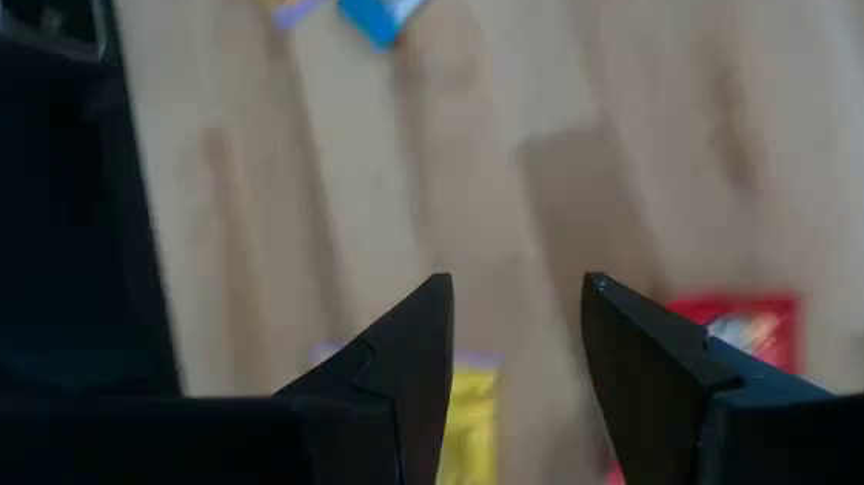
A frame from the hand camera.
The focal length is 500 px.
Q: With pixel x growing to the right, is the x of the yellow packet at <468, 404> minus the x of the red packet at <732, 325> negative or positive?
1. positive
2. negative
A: 2. negative
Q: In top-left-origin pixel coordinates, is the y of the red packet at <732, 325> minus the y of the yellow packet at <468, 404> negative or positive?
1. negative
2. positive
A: 1. negative
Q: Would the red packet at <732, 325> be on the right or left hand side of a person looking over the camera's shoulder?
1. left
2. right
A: 2. right
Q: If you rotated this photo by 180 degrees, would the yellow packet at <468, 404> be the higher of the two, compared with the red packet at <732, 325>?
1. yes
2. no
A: 1. yes
